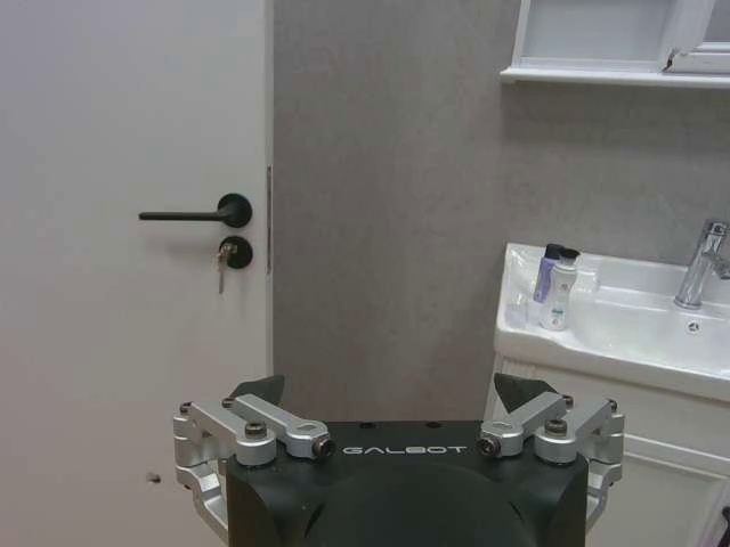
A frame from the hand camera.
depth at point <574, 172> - 41 in
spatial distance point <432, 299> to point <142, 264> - 30 in
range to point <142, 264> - 28 in
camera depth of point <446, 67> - 41 in
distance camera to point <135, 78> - 25 in
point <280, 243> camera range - 49 in
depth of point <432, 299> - 49 in
